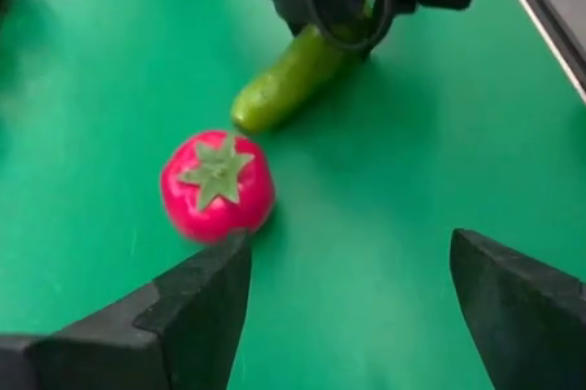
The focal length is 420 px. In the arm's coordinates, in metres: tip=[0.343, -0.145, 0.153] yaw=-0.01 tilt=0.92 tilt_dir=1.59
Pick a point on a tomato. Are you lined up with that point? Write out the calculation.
Tomato: pixel (216, 180)
Going straight down, the gripper lands at: (345, 353)
Offset right in the picture ≈ -0.069 m
Offset up in the picture ≈ 0.079 m
Picture right, in the arm's axes = (cos(yaw), sin(yaw)) = (cos(-0.01), sin(-0.01)) = (1.000, -0.010)
Picture up, in the arm's axes = (-sin(yaw), cos(yaw)) = (0.010, 1.000)
Move = offset right × picture right + offset up × picture up = -0.069 × (1.000, -0.010) + 0.079 × (0.010, 1.000) = (-0.068, 0.080) m
New position = tip + move = (0.343, -0.145) + (-0.068, 0.080) = (0.275, -0.065) m
Distance to move = √((-0.068)² + 0.080²) = 0.105 m
Lined up (within 0.02 m)? 0.105 ≥ 0.02, so no
